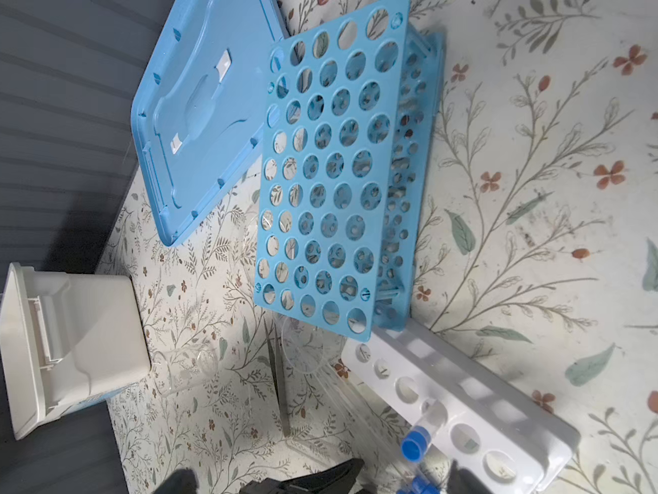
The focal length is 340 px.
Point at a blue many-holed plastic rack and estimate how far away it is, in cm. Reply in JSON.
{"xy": [357, 74], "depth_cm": 23.5}
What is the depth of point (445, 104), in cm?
24.4
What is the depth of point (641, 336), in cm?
18.6
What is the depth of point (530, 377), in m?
0.22
